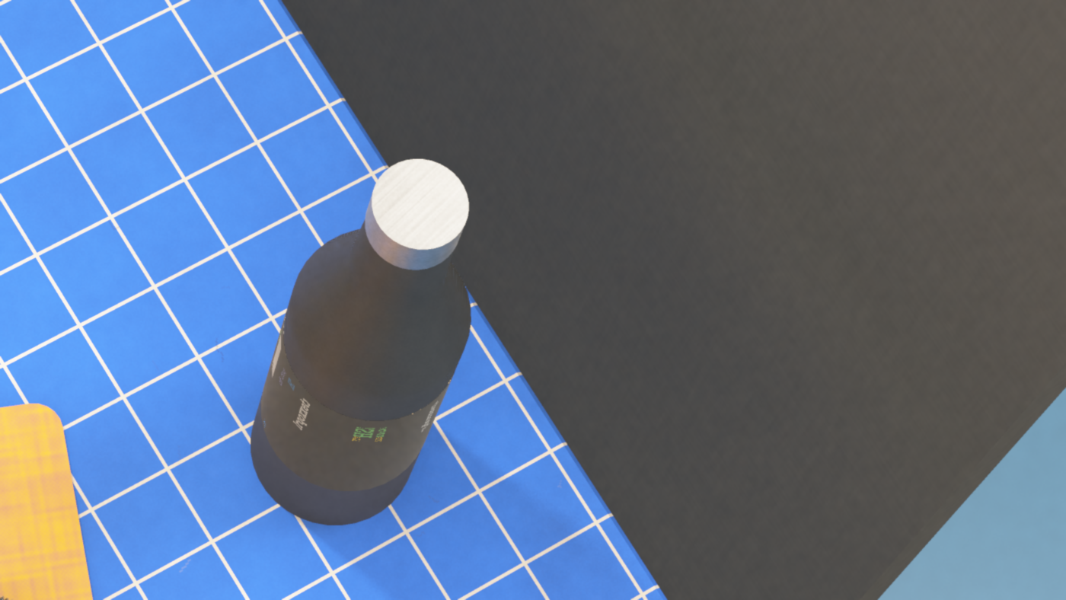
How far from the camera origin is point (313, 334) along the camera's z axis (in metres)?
1.20

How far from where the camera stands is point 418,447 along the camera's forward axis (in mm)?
1290

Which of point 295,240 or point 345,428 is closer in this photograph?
point 345,428

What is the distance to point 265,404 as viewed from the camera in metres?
1.29

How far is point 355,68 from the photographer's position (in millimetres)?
1800

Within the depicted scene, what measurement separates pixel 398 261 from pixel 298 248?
237mm

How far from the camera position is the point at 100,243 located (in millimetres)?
1359

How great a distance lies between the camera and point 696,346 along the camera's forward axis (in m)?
1.58

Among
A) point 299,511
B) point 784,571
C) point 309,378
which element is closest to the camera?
point 309,378

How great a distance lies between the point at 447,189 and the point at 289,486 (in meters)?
0.21

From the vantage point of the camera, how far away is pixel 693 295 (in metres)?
1.56

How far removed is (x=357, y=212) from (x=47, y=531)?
0.17 meters

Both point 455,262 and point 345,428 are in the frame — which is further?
point 455,262

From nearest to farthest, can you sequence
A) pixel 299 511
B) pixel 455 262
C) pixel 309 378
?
1. pixel 309 378
2. pixel 299 511
3. pixel 455 262

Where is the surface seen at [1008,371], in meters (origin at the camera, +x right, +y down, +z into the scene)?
(0.171, 0.026, 1.334)

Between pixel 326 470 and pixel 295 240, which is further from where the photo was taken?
pixel 295 240

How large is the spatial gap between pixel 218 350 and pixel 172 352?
1.7 cm

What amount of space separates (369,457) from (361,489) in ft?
0.12

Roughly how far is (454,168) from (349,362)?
1.815ft

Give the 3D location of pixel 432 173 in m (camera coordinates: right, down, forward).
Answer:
(-0.031, -0.039, 1.138)

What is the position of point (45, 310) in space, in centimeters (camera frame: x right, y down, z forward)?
(-17.7, 0.4, 134.6)

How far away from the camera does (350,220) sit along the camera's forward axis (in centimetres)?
137.9

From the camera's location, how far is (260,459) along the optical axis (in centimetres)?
132.2
